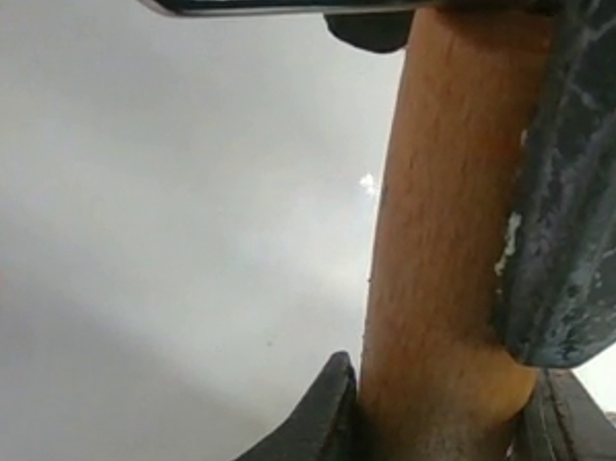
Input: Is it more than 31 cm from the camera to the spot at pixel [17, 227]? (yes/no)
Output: no
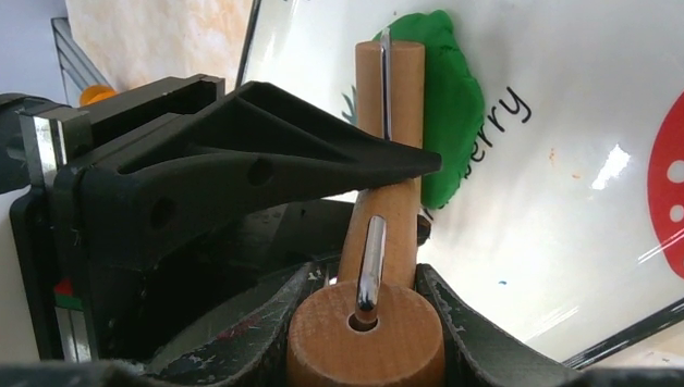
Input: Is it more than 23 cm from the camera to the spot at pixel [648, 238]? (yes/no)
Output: no
